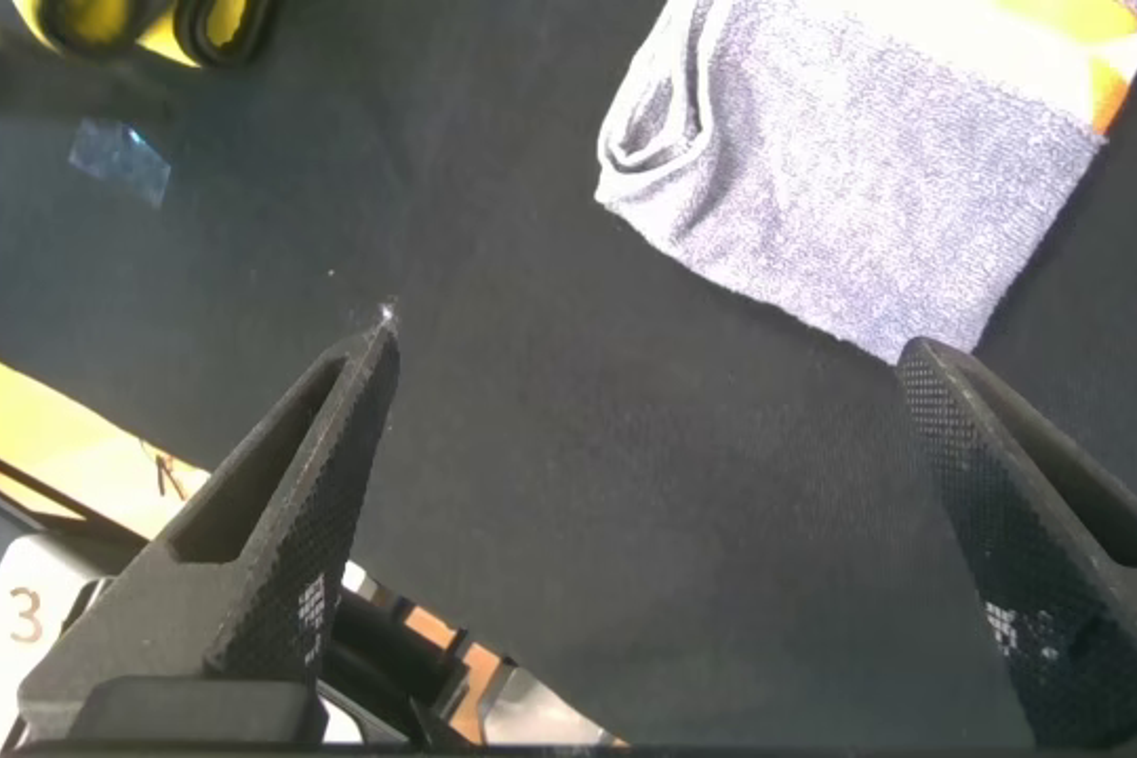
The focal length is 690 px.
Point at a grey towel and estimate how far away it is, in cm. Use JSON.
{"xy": [849, 144], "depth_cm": 24.5}
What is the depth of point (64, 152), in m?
0.368
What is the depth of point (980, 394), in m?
0.104
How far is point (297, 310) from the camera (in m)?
0.356
